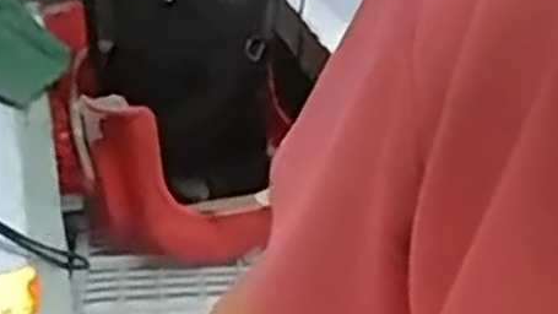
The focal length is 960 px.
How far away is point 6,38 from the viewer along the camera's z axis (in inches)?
42.38

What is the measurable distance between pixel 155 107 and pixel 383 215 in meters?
0.580

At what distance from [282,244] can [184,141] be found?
20.94 inches

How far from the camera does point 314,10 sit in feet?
3.308

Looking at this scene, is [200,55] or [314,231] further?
[200,55]

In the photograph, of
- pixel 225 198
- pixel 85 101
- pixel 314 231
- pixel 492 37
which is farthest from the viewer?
pixel 225 198

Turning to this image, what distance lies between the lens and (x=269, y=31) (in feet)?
3.033

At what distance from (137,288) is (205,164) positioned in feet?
0.446

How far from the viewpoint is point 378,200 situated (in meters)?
0.265

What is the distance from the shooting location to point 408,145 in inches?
9.93

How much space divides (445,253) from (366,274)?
0.145 ft

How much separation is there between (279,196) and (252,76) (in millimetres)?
570

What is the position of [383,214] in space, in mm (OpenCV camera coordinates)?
(29, 16, 264)

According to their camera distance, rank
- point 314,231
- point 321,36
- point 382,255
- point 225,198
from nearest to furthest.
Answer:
point 382,255, point 314,231, point 225,198, point 321,36

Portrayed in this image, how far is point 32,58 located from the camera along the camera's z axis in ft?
3.631

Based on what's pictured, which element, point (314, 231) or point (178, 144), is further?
point (178, 144)

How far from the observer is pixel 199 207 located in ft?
2.929

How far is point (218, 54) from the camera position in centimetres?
86.8

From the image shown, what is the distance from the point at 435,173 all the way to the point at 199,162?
662mm

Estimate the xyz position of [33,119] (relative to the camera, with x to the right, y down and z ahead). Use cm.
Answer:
(-22.0, -3.3, 86.0)

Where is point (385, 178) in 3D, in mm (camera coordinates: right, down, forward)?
(29, 6, 261)

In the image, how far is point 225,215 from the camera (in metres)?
0.909

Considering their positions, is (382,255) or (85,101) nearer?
(382,255)
